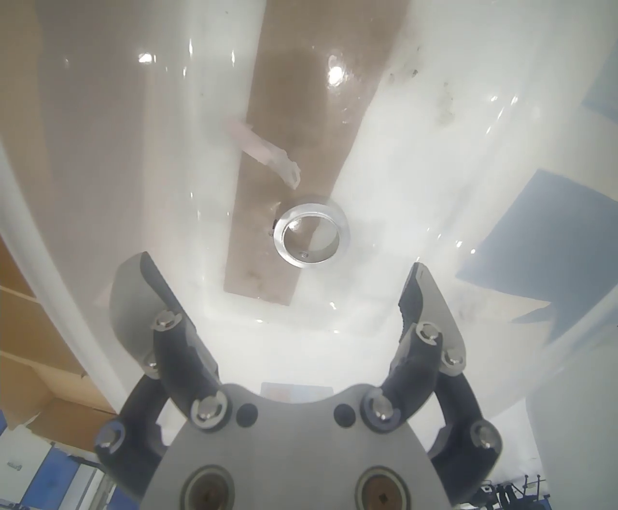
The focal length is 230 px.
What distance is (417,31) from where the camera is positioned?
9.9 cm

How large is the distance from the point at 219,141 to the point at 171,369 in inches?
4.70

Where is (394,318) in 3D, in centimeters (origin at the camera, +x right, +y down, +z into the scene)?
(8.7, 5.8, 20.9)

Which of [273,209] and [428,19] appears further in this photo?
[273,209]

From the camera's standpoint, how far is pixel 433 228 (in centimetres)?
15.6

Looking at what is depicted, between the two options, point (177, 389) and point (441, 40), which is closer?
point (177, 389)

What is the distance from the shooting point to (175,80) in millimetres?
115

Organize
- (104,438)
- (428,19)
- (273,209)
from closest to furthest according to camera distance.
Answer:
1. (104,438)
2. (428,19)
3. (273,209)

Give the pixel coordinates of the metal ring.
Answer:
(312,235)

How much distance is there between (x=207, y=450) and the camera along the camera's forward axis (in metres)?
0.051

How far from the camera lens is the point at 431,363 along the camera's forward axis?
0.072 m

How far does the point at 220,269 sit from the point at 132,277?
99 millimetres

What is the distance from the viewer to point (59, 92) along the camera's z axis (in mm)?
113

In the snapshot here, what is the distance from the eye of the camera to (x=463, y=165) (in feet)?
0.433

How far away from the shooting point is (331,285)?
191 mm

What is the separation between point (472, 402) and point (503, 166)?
13.4 centimetres

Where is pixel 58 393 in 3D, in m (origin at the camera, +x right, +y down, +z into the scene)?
(-0.426, 0.246, 0.368)

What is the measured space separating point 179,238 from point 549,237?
271 millimetres

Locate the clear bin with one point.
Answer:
[72, 192]
